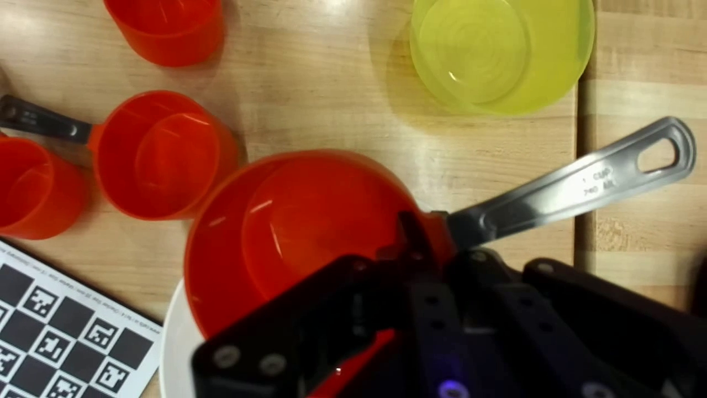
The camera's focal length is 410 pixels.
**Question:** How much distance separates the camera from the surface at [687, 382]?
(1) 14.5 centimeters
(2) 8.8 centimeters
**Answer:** (2) 8.8 centimeters

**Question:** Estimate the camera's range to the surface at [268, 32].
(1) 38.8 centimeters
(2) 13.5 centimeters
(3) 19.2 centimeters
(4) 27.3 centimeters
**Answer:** (4) 27.3 centimeters

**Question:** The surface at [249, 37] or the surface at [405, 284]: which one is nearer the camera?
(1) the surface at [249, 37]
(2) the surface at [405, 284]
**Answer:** (2) the surface at [405, 284]

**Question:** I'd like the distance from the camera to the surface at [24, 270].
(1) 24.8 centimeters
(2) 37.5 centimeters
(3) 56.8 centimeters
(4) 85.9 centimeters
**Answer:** (1) 24.8 centimeters

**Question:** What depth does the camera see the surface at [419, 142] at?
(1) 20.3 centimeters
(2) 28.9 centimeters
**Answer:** (2) 28.9 centimeters

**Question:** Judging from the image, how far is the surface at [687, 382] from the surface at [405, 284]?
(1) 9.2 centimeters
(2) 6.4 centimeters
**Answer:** (2) 6.4 centimeters

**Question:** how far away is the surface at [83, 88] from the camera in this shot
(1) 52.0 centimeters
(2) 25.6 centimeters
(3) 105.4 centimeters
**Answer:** (2) 25.6 centimeters

